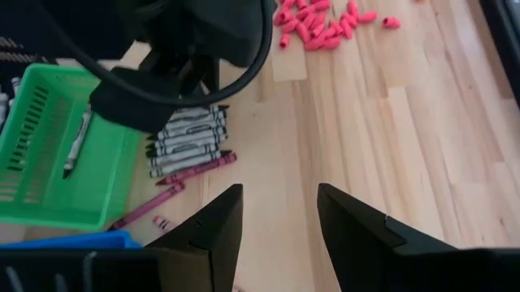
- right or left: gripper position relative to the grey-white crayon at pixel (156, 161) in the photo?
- Right.
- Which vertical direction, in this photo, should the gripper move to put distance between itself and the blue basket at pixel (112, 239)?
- Up.
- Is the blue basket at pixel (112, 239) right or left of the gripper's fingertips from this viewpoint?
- Left.
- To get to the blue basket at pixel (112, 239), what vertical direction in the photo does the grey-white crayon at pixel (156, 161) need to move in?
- Down.
